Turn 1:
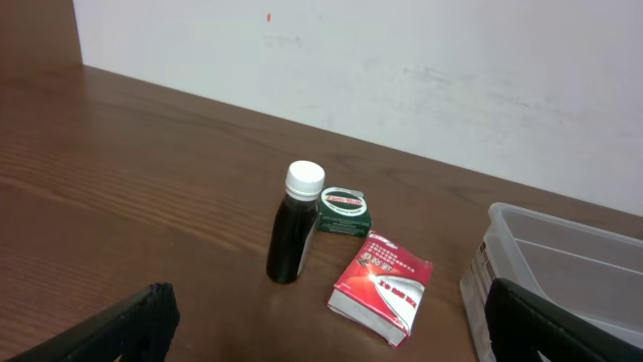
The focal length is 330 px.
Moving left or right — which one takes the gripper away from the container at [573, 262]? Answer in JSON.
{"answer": "left"}
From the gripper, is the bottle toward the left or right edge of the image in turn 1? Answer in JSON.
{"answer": "left"}
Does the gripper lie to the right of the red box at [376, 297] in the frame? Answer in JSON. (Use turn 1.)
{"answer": false}
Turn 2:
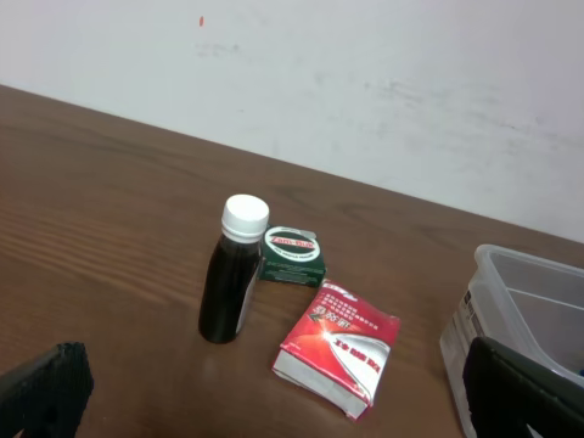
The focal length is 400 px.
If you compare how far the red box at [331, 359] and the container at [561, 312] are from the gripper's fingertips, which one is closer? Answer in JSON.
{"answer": "red box"}
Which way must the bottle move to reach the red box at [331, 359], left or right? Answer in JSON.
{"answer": "right"}
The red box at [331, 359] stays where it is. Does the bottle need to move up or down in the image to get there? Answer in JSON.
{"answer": "down"}
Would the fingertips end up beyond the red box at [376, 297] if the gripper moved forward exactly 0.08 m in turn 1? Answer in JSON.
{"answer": false}
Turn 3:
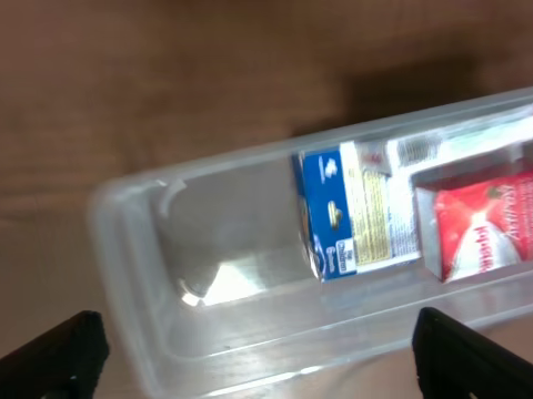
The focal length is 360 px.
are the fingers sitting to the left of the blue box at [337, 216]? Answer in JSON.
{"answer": true}
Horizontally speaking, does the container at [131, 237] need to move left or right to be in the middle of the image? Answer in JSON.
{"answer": "right"}
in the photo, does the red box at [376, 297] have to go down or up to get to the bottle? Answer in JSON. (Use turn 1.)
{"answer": "up"}
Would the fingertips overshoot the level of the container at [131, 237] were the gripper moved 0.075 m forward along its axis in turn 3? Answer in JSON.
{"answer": false}
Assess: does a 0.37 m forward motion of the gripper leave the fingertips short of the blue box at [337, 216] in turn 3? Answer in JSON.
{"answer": false}
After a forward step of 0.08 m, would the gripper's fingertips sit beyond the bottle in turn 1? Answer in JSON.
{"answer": false}
